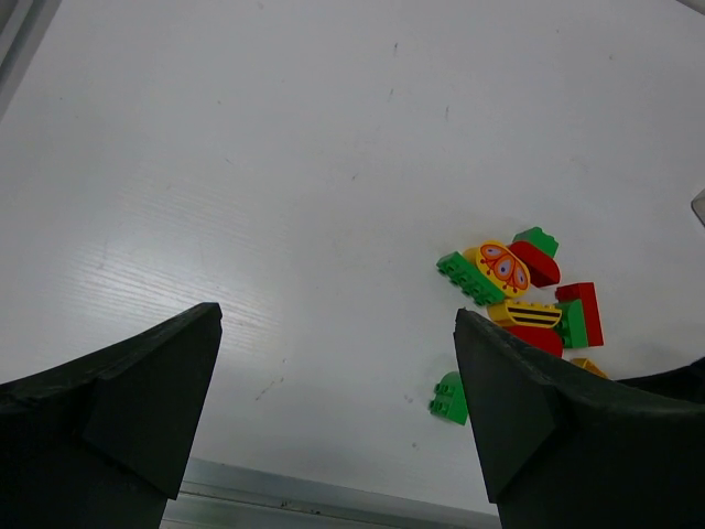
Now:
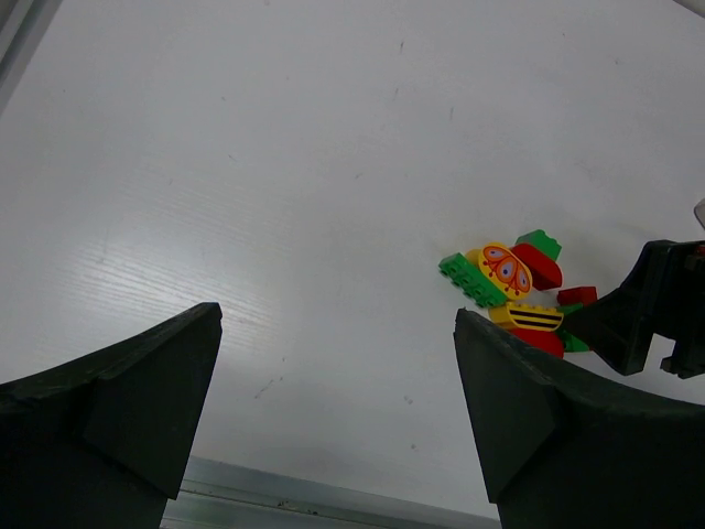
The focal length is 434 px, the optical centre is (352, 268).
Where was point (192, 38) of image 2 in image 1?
[187, 43]
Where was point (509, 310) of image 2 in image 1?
[507, 307]
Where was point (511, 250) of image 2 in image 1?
[509, 248]
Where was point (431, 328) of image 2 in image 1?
[430, 327]
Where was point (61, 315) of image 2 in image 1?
[62, 321]
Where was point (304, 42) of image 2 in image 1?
[299, 45]
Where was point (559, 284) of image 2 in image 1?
[556, 281]
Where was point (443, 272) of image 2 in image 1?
[441, 271]
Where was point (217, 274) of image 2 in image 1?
[216, 278]
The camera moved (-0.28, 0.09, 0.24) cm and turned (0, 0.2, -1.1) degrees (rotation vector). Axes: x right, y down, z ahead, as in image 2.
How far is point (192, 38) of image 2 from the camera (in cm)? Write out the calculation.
Match in image 1: (187, 43)
Lens distortion: small
With the camera's turn undone = (187, 43) rotated by (0, -0.2, 1.1) degrees = (190, 40)
Parallax in x = 190 - 192 = -2 px, too small to triangulate
Estimated depth ~ 39.0 cm
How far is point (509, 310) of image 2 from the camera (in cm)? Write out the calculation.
Match in image 1: (507, 307)
Lens distortion: small
With the camera's turn undone = (507, 307) rotated by (0, -0.2, 1.1) degrees = (505, 310)
Parallax in x = 505 - 509 = -4 px, too small to triangulate
Estimated depth ~ 39.8 cm
